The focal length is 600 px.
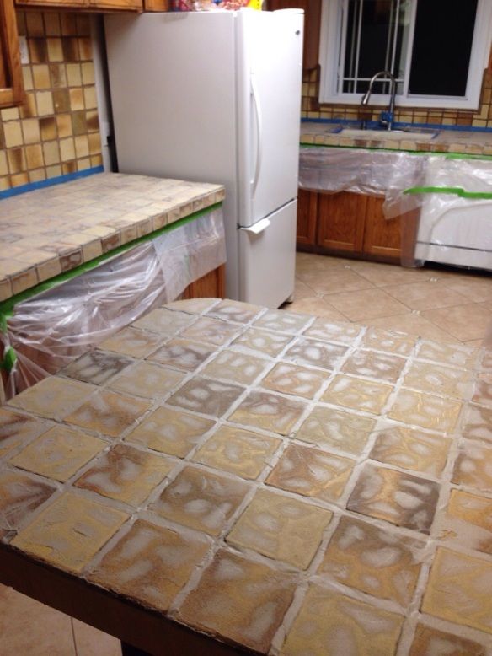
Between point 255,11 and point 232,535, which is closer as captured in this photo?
point 232,535

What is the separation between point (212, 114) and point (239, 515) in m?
2.13

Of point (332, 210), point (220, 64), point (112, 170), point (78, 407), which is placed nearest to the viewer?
point (78, 407)

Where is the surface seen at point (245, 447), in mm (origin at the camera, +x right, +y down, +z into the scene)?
(-1, 187, 939)

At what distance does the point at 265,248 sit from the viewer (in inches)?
118

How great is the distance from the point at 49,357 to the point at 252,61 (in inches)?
58.3

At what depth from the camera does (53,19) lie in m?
2.43

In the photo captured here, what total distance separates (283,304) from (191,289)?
3.31ft

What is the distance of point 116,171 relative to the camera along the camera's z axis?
298 cm

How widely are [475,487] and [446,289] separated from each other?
3049mm

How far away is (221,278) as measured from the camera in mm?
2801

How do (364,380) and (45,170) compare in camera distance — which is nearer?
(364,380)

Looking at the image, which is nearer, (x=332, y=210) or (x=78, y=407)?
(x=78, y=407)

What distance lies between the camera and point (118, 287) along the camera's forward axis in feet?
6.85

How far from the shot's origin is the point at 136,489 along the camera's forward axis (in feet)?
2.79

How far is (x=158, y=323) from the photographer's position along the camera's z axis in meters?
1.39

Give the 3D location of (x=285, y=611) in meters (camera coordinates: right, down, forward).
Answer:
(0.04, 0.31, 0.66)

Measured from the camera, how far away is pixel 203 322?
4.57 feet

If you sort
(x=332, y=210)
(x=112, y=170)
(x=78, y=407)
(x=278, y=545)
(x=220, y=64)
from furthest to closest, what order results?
(x=332, y=210)
(x=112, y=170)
(x=220, y=64)
(x=78, y=407)
(x=278, y=545)

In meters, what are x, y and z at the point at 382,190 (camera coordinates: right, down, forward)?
(0.87, -0.88, 3.84)

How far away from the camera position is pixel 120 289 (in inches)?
82.7

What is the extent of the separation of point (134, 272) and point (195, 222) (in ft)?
1.50

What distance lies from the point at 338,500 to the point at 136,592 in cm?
30
